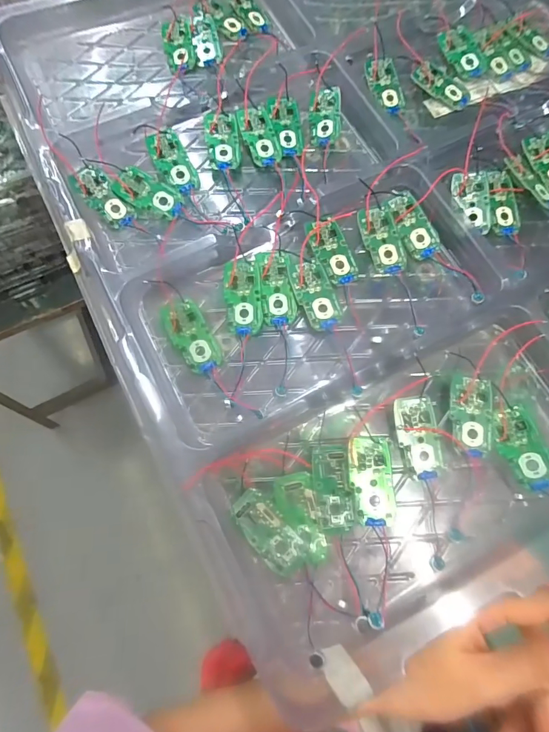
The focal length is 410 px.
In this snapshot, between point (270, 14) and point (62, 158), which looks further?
point (270, 14)

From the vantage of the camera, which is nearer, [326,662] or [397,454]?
[326,662]

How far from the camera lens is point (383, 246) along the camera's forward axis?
0.223 m

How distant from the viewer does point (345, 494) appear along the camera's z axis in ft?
0.613

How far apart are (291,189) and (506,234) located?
12.1 cm

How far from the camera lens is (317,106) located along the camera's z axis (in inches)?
9.89

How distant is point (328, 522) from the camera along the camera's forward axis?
0.594 feet

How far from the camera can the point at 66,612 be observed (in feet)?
3.209

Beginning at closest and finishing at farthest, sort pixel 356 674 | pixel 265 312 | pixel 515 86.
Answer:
1. pixel 356 674
2. pixel 265 312
3. pixel 515 86

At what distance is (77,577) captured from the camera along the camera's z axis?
1.012 meters

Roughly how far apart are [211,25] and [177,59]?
36mm

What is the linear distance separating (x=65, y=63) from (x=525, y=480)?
0.329 m

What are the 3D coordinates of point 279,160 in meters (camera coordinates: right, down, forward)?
(0.003, -0.118, 0.239)

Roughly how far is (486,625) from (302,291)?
0.199 metres

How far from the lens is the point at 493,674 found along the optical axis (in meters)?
0.207

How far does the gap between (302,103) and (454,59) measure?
0.347 feet

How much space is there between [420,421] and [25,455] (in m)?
1.122

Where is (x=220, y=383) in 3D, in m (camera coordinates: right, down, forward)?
(-0.026, 0.008, 0.201)

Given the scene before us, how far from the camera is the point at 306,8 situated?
28.8cm

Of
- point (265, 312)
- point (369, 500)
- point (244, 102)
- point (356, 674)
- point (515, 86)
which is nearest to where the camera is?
point (356, 674)

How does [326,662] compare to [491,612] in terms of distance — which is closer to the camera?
[326,662]

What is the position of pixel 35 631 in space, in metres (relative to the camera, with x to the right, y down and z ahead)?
(-0.539, 0.598, 0.933)

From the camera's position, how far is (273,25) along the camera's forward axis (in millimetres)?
274
